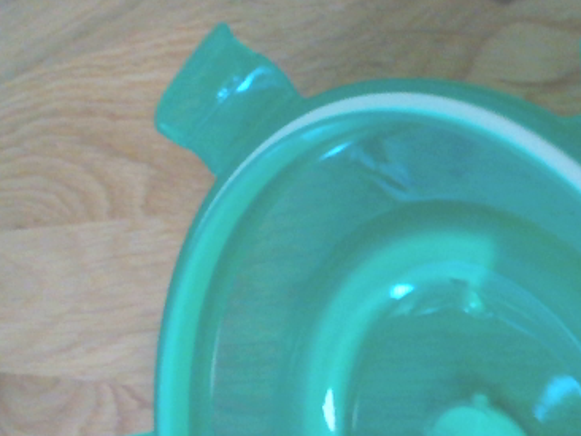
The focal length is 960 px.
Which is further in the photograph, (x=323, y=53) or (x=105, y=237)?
(x=105, y=237)

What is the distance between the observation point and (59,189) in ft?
1.043

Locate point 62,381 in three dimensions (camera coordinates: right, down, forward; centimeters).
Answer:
(-7.5, 5.4, 32.4)

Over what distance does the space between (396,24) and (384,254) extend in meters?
0.052

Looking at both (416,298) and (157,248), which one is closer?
(416,298)

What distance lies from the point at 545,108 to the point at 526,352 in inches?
1.89

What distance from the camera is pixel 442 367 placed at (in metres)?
0.199

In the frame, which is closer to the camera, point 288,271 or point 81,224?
point 288,271

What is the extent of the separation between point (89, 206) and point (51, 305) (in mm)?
42

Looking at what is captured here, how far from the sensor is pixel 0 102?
342 mm

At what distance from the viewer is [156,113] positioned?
0.270 meters

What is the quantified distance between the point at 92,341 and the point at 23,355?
4.5cm

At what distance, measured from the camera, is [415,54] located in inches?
8.28

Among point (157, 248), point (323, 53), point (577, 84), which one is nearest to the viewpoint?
point (577, 84)

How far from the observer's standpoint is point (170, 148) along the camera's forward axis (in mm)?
275

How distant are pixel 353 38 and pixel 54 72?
0.422ft

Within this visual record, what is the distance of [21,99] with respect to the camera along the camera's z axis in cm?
33.2

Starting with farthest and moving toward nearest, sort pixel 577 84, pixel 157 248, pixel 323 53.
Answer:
1. pixel 157 248
2. pixel 323 53
3. pixel 577 84

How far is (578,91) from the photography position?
0.592 ft

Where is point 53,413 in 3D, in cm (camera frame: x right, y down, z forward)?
(-7.9, 6.6, 33.1)

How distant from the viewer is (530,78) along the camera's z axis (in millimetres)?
189

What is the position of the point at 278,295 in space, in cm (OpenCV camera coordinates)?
(-0.3, 1.9, 23.5)

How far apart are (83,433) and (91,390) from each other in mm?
16
